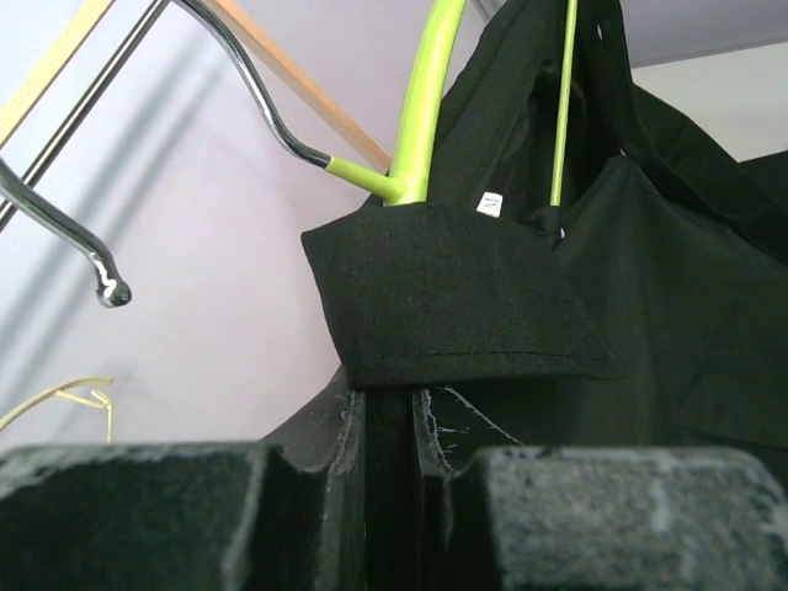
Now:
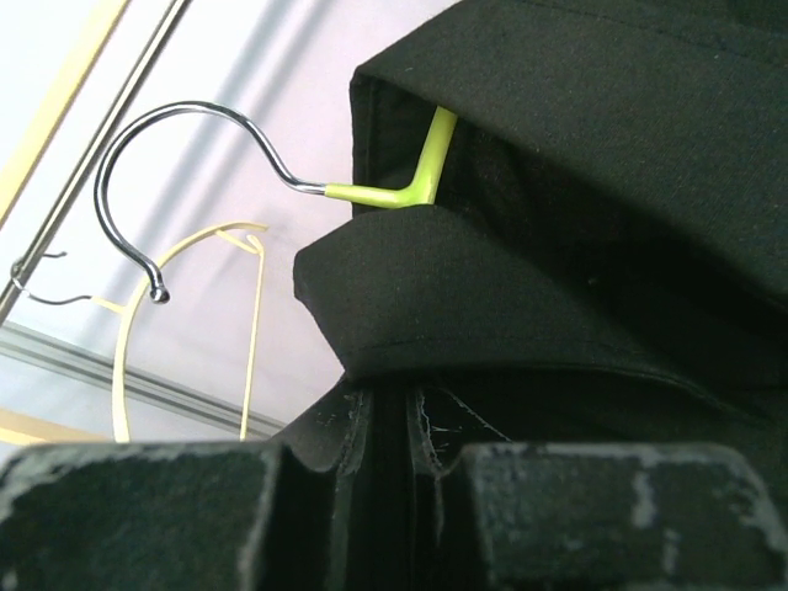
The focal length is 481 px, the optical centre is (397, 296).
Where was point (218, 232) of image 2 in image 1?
[57, 392]
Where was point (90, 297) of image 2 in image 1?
out of view
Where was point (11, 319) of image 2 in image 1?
out of view
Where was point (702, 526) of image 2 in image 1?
on the gripper
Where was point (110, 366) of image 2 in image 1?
out of view
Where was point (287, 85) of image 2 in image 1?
[125, 242]
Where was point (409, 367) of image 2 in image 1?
moved
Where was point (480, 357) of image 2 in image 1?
moved
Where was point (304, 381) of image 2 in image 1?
hidden
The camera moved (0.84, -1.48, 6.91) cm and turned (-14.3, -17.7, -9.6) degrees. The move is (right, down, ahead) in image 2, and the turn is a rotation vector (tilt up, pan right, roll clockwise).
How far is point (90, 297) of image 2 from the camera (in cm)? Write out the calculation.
Match in image 1: out of view, so can't triangulate
Depth by eye ≈ 63.8 cm
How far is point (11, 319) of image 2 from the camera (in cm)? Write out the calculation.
Match in image 1: out of view, so can't triangulate
Depth by eye ≈ 63.2 cm
